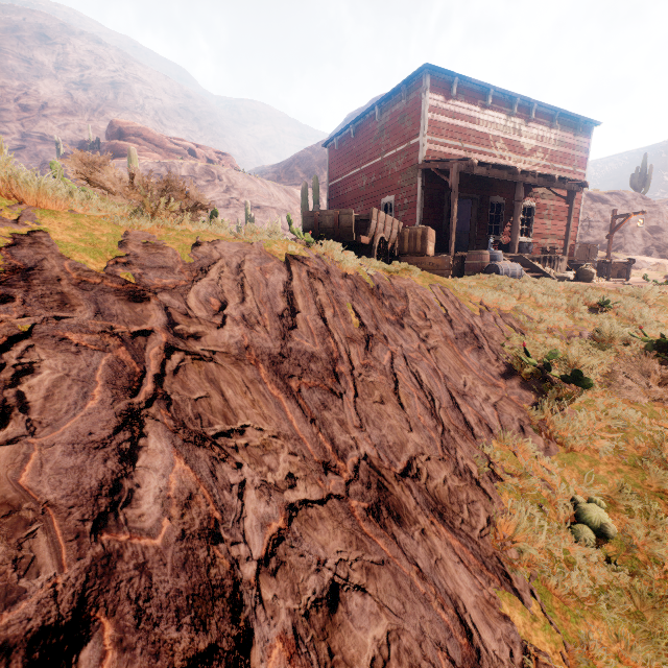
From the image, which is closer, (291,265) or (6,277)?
(6,277)

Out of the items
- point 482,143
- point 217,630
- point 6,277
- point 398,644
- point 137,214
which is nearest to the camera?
point 217,630

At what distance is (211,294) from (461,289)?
4768 millimetres

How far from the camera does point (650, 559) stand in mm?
2490

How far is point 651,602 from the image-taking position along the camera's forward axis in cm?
222

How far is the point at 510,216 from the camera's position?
47.3 feet

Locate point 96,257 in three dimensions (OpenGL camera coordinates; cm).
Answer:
(-155, 50, -218)

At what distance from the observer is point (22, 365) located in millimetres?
1299

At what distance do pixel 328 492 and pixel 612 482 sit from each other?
10.1 feet

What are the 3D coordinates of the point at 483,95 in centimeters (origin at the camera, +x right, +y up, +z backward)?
(568, 904, -1266)

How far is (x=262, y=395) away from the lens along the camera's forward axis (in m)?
2.12

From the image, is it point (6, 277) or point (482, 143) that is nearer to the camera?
point (6, 277)

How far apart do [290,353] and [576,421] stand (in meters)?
3.39

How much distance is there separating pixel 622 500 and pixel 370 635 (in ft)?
8.91

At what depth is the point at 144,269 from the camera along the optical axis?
7.74ft

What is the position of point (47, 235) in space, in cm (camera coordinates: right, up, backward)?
(-187, 64, -218)

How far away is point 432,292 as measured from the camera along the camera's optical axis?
5.43 m

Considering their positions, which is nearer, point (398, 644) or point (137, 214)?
point (398, 644)

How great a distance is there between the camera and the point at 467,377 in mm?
4113

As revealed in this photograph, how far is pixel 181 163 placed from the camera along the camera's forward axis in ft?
128

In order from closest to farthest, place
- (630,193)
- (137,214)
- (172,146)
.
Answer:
1. (137,214)
2. (630,193)
3. (172,146)

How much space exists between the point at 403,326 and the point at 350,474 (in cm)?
253

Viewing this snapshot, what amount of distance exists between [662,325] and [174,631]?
8.43 metres
